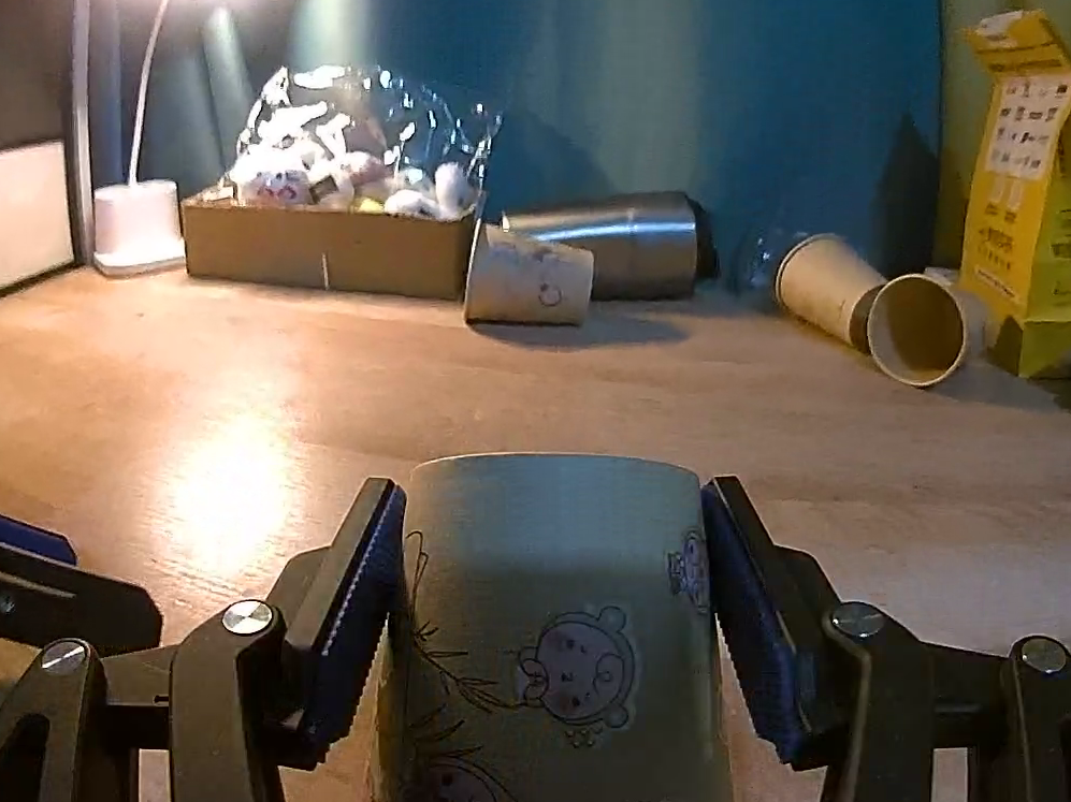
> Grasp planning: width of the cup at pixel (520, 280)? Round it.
About 2 inches.
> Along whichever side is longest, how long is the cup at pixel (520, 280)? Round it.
About 3 inches.
